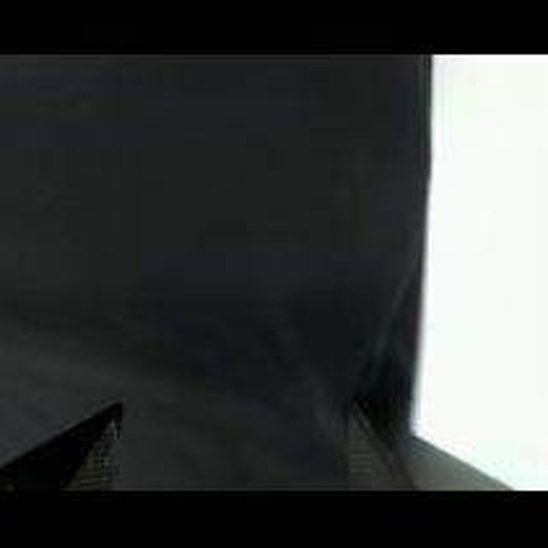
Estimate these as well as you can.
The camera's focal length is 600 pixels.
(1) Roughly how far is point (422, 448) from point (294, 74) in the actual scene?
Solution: 0.108 meters
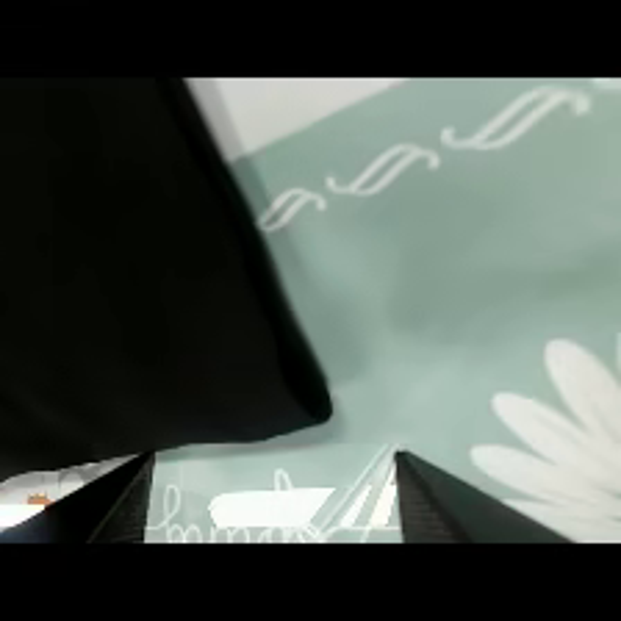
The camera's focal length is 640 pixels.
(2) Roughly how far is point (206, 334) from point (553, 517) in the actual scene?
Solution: 0.134 meters
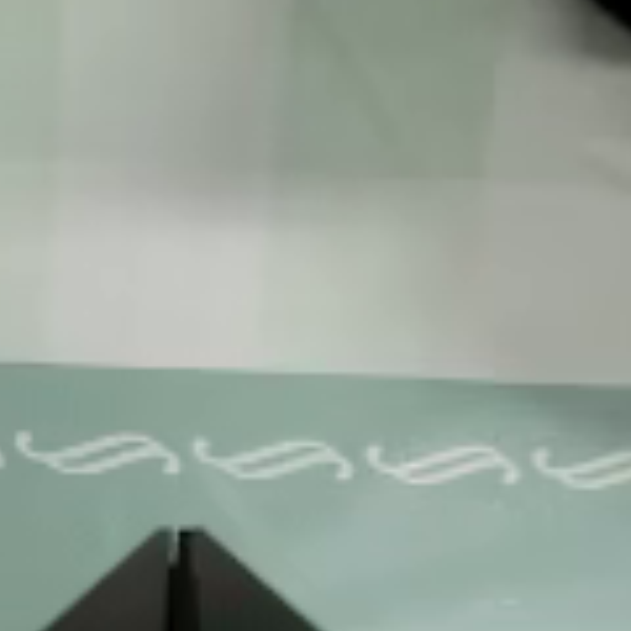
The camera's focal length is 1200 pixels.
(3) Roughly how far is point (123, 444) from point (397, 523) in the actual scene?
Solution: 0.065 meters
